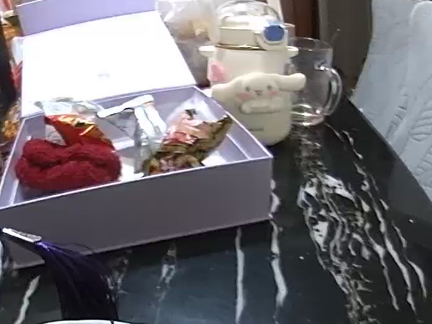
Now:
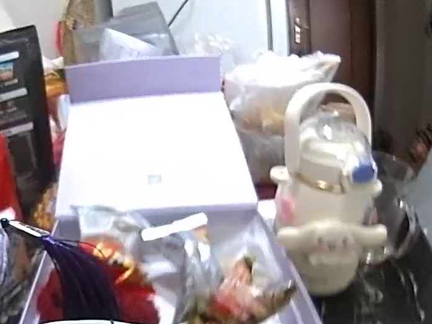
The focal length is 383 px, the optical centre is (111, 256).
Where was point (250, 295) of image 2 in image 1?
[192, 125]
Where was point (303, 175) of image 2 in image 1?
[225, 43]
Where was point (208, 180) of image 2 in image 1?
[151, 71]
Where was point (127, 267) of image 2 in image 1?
[87, 125]
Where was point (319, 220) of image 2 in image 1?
[245, 74]
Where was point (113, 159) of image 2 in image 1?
[67, 68]
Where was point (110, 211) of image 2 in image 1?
[69, 101]
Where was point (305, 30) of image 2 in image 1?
out of view
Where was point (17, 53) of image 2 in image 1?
out of view
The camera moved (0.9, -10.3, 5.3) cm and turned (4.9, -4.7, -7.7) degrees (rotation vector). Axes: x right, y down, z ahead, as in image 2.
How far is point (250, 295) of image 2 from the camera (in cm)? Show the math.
In image 1: (192, 125)
Lens distortion: too large to triangulate
Depth by eye: about 26.5 cm
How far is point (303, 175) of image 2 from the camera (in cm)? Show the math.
In image 1: (225, 43)
Lens distortion: too large to triangulate
Depth by eye: about 29.3 cm
